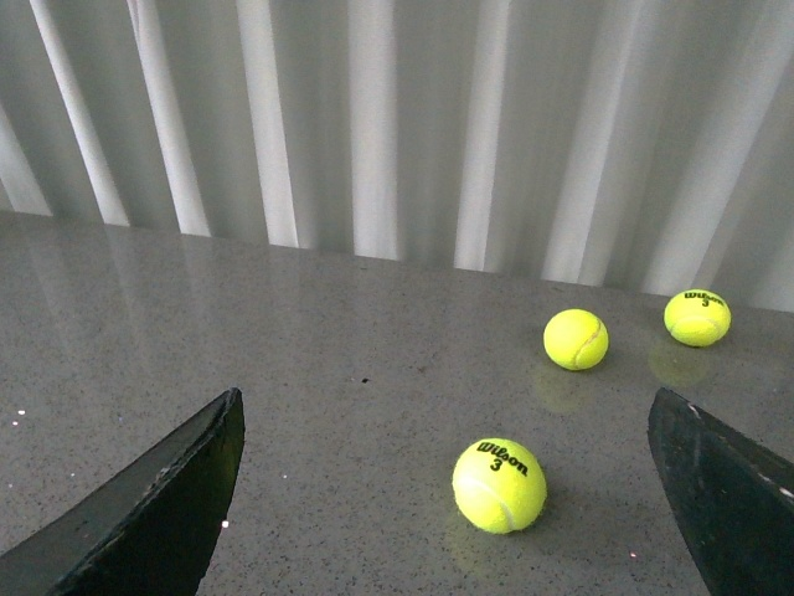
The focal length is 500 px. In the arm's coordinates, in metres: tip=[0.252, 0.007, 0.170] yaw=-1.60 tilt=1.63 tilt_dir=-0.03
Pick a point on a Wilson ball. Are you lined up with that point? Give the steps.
Wilson ball: at (498, 477)
Where the gripper would land, going straight down: below the image
Error right in the image ~ 0.070 m
Error up in the image ~ 0.182 m
Image right, in the arm's axes = (cos(yaw), sin(yaw)) = (cos(-1.60), sin(-1.60)) = (-0.029, -1.000)
Image up, in the arm's axes = (-sin(yaw), cos(yaw)) = (1.000, -0.029)
Move = error right * image right + error up * image up = 0.070 * (-0.029, -1.000) + 0.182 * (1.000, -0.029) = (0.180, -0.075) m
Target = tip + move = (0.252, 0.007) + (0.180, -0.075) = (0.432, -0.068) m
Distance to move = sqrt(0.180**2 + (-0.075)**2) = 0.195 m
Lined up (within 0.02 m)? 0.195 >= 0.02, so no
